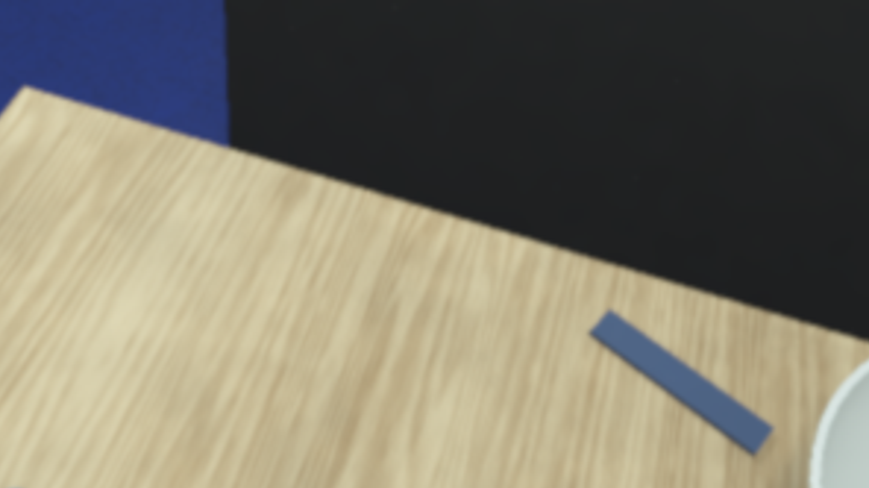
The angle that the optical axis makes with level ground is 53 degrees.
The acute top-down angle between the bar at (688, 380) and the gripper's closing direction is 42 degrees.
